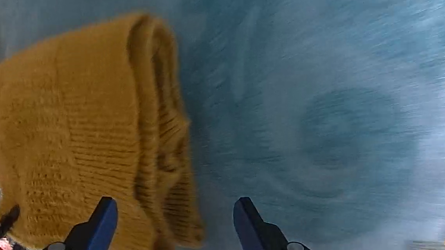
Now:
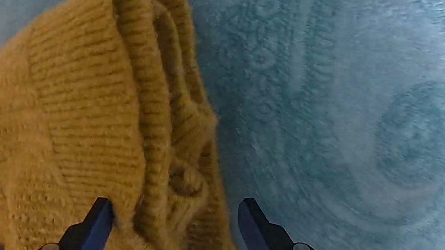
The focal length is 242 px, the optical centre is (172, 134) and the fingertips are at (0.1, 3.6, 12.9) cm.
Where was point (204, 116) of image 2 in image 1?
[181, 119]
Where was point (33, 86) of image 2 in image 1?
[58, 89]
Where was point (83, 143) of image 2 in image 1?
[94, 134]
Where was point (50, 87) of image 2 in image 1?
[74, 92]
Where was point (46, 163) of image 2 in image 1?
[63, 148]
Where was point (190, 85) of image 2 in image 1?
[172, 98]
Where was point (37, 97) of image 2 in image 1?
[61, 98]
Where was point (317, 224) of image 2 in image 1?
[262, 196]
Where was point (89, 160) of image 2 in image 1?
[97, 147]
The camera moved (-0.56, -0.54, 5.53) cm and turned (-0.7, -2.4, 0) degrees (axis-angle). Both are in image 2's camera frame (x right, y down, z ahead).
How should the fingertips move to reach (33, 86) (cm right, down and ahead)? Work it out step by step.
In image 1: (58, 89)
Lens distortion: too large to triangulate
Depth ≈ 11.8 cm
Right of the camera ≈ -7.8 cm
Down from the camera ≈ -2.7 cm
From the fingertips = (right, down, depth) - fingertips = (-7.8, -2.7, 11.8) - (0.1, 3.6, 12.9) = (-7.9, -6.3, -1.1) cm
Would the fingertips close on that exact spot? no
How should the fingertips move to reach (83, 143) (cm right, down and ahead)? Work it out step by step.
In image 1: (94, 134)
Lens distortion: small
Without the rotation = (94, 134) rotated by (0.7, 2.4, 0) degrees = (105, 131)
Disparity in x = 105 - 83 = 22 px
Pixels from centre = 105 - 172 = -67 px
Depth = (focal length × move right - pixels from centre × move ahead) / disparity = (242 × (-0.56) - (-67) × 5.53) / 22 = (-135.52 - (-370.51)) / 22 = 234.99 / 22 = 10.7 cm
Right of the camera ≈ -4.2 cm
Down from the camera ≈ 0.4 cm
From the fingertips = (right, down, depth) - fingertips = (-4.2, 0.4, 10.7) - (0.1, 3.6, 12.9) = (-4.3, -3.2, -2.2) cm
Would the fingertips close on that exact spot? no
